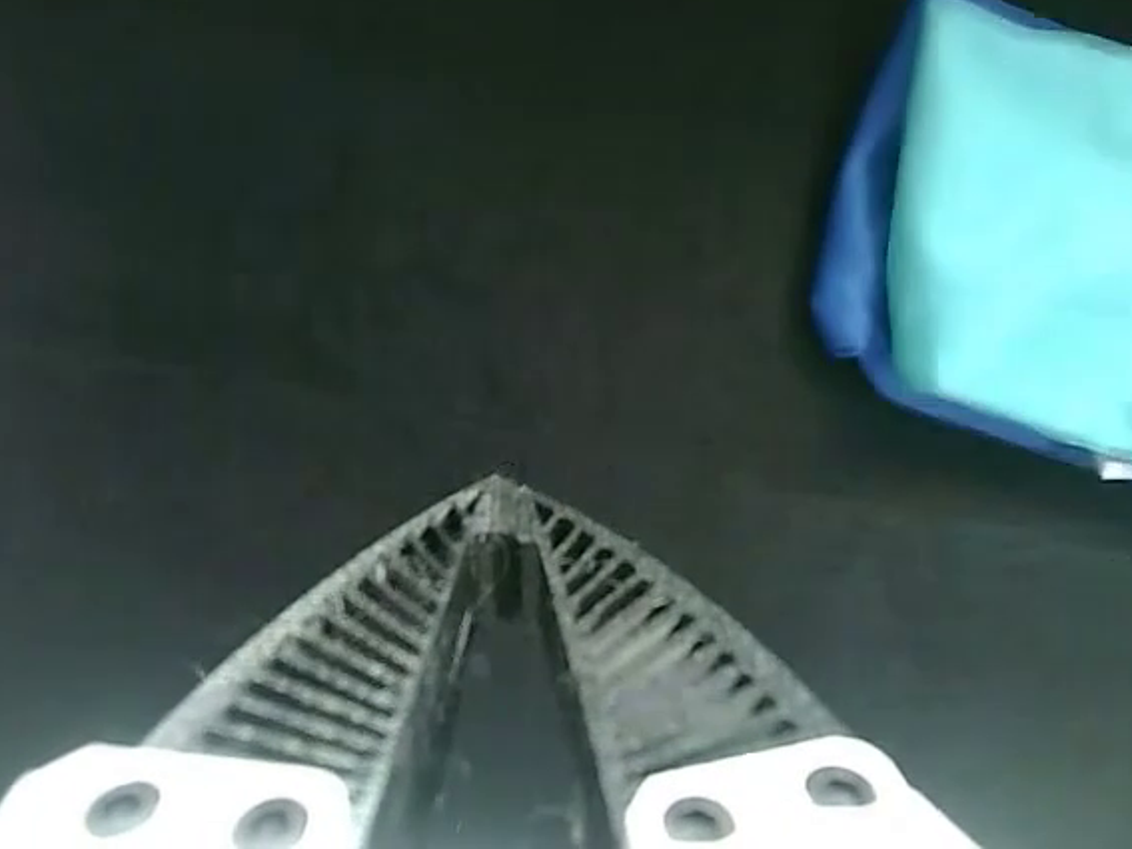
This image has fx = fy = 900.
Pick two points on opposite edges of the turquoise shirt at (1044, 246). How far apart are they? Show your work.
Physical size: about 15.3 cm
Opposite edges: (982, 432), (1113, 42)
Size in pixels = sqrt((1113 - 982)^2 + (432 - 42)^2) = 411 px
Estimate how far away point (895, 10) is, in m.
0.374
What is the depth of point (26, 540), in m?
0.316
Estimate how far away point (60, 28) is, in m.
0.369
